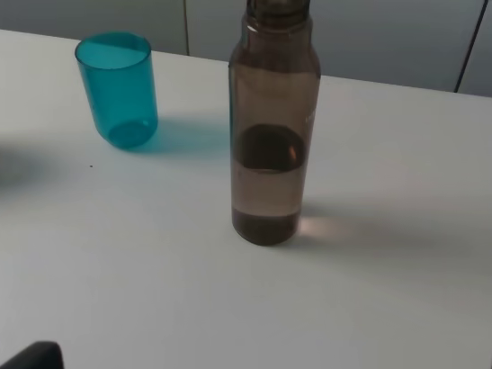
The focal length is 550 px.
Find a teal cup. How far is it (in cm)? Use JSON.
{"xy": [119, 90], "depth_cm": 52.2}
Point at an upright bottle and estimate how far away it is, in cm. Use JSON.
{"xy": [275, 135], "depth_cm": 39.8}
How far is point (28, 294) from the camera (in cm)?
44.7
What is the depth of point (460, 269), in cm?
48.7
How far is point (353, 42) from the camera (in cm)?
78.6
